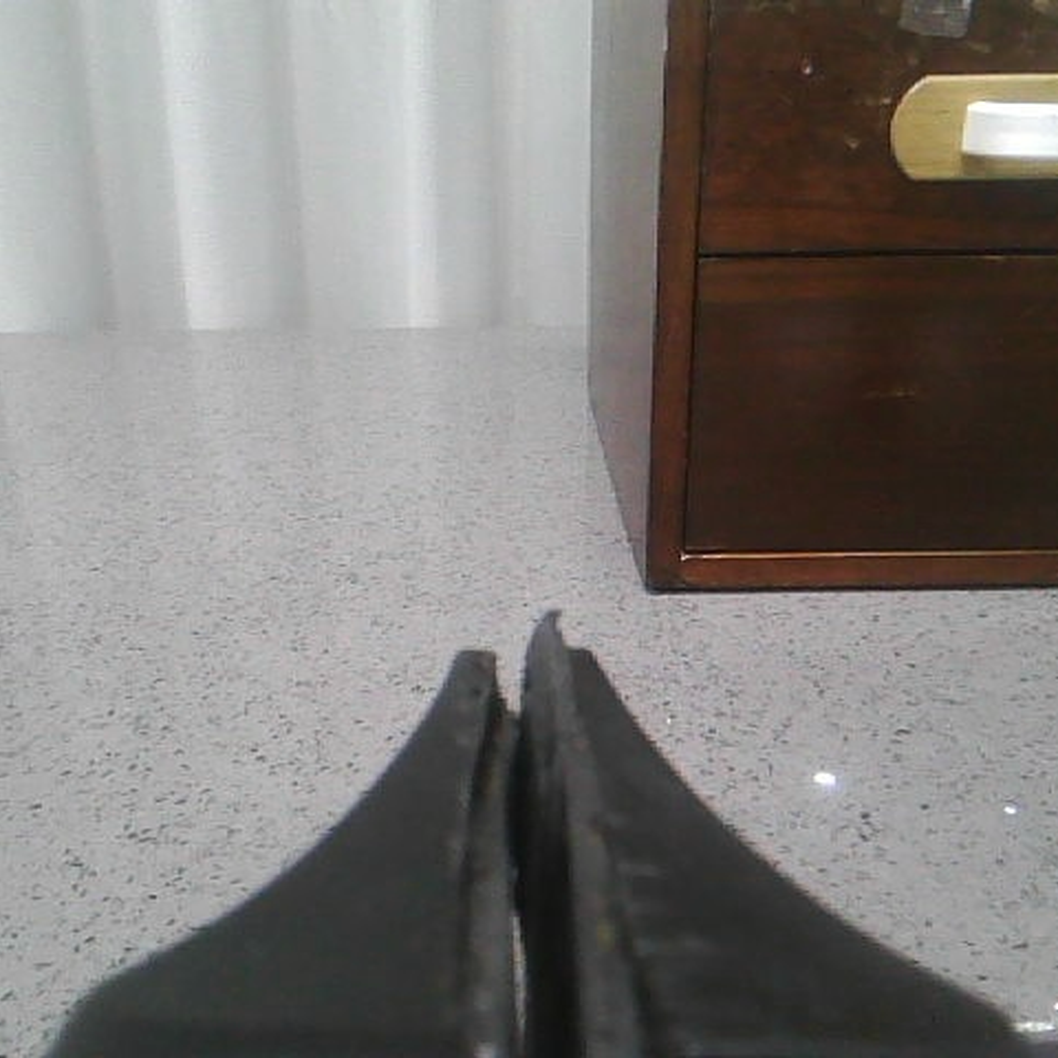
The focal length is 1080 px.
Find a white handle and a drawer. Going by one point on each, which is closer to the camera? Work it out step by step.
White handle: at (999, 131), depth ≈ 30.1 cm
Drawer: at (935, 402), depth ≈ 35.0 cm
Comparison: 30.1 < 35.0
Closer to the camera: white handle
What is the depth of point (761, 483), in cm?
36.0
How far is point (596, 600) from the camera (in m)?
0.367
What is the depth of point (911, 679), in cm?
31.8
